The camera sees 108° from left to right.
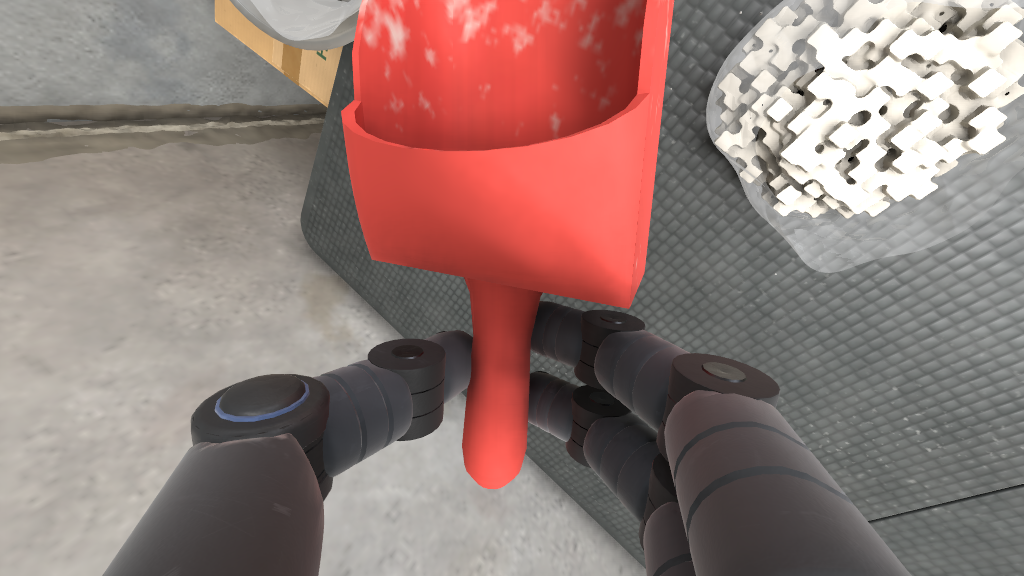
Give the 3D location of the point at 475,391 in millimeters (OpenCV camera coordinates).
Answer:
(-13, 37, 134)

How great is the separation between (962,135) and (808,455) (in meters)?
0.358

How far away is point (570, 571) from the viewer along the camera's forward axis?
1.963ft

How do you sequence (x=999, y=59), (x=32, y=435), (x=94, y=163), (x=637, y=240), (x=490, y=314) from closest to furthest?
(x=637, y=240) < (x=490, y=314) < (x=999, y=59) < (x=32, y=435) < (x=94, y=163)

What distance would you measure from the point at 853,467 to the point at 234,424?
0.601 meters

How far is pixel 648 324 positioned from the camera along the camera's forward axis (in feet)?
1.561

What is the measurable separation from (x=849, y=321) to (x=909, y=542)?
0.977ft

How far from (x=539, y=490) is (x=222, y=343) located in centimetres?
55.3

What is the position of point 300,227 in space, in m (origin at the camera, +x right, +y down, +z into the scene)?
(-0.421, -0.120, 0.751)

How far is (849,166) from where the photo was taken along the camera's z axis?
291mm

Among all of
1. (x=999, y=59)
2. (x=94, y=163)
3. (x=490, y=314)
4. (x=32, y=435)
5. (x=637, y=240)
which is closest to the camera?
(x=637, y=240)

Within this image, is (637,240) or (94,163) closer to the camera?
(637,240)

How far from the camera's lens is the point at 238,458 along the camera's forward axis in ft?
0.223

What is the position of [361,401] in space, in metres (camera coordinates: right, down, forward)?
(-0.039, 0.030, 0.098)

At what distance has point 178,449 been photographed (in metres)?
0.446

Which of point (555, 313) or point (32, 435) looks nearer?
point (555, 313)

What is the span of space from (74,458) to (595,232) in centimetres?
60.5

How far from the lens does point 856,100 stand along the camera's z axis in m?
0.270

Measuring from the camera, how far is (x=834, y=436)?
43.0 cm

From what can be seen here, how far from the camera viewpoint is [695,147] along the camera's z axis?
14.86 inches

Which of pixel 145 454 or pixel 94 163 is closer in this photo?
pixel 145 454

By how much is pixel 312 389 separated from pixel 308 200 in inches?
26.72

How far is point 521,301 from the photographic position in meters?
0.122
